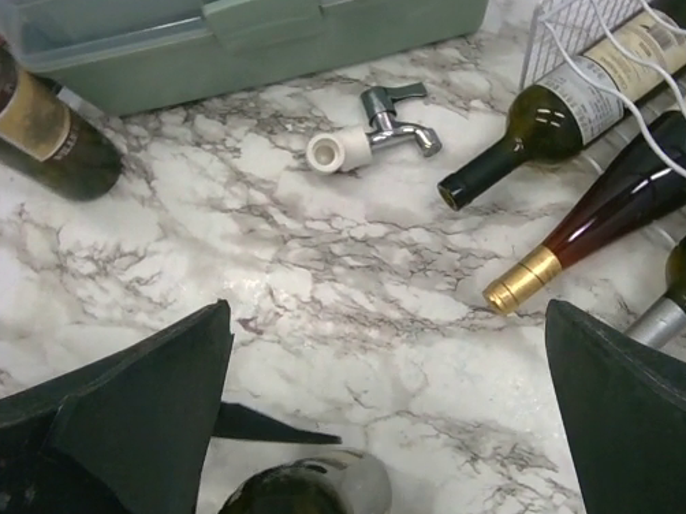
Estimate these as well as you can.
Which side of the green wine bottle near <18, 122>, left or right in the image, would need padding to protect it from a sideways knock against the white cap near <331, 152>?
right
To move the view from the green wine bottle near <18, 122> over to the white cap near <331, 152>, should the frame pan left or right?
right
